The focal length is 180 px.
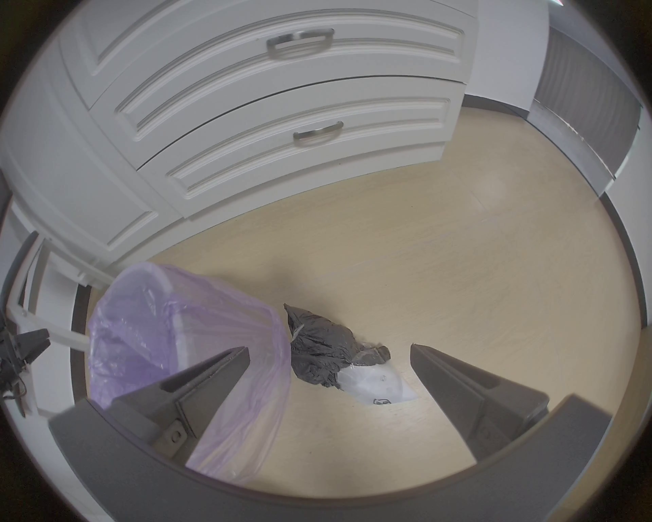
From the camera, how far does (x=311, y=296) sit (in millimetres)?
346

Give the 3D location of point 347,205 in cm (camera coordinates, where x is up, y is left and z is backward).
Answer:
(14.2, -5.5, -43.2)

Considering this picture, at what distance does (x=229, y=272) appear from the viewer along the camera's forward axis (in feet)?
1.303

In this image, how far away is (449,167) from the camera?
1.506 ft

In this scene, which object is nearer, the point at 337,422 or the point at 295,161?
the point at 337,422

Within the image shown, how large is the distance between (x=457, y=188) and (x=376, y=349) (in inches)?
19.42

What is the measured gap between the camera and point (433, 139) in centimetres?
38.4

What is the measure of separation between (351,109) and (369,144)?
0.341ft

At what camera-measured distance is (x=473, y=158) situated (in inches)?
18.55

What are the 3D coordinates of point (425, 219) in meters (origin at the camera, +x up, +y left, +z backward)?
(0.103, -0.240, -0.386)

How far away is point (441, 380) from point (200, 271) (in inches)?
20.55

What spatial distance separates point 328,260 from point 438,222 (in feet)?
0.933

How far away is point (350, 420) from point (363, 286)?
0.818ft

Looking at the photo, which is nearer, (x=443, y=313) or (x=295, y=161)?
(x=443, y=313)

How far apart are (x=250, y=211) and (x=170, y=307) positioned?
1.376 feet

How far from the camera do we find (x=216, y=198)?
38.4 centimetres

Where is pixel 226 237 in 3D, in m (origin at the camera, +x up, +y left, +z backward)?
(0.068, 0.275, -0.445)

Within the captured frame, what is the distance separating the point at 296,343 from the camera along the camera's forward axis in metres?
0.221

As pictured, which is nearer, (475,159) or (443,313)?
(443,313)

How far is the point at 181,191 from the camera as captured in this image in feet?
1.078

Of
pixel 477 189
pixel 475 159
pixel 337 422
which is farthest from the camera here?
pixel 475 159

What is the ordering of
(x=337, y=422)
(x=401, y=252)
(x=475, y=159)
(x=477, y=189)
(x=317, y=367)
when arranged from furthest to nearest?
1. (x=475, y=159)
2. (x=477, y=189)
3. (x=401, y=252)
4. (x=337, y=422)
5. (x=317, y=367)

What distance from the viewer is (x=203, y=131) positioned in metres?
0.241
